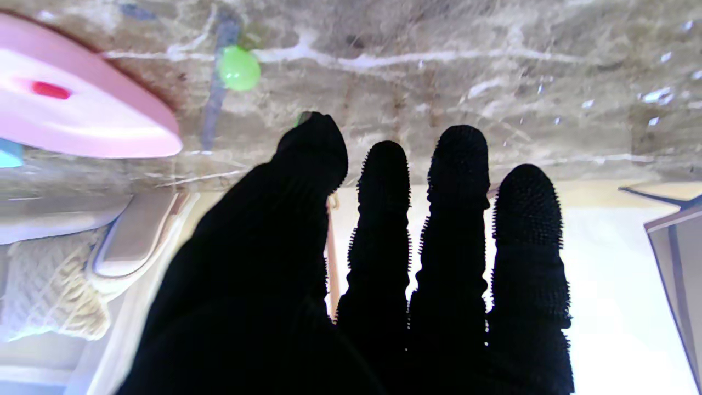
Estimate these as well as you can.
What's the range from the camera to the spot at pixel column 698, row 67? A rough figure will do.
15 cm

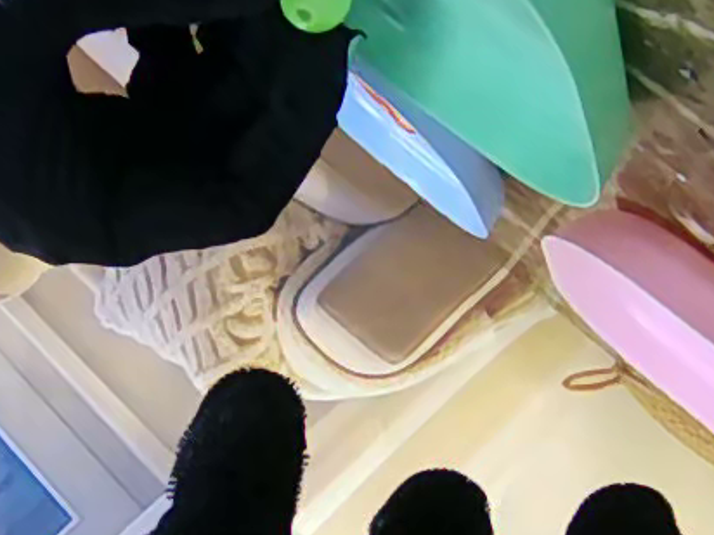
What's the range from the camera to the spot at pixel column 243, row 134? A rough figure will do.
26 cm

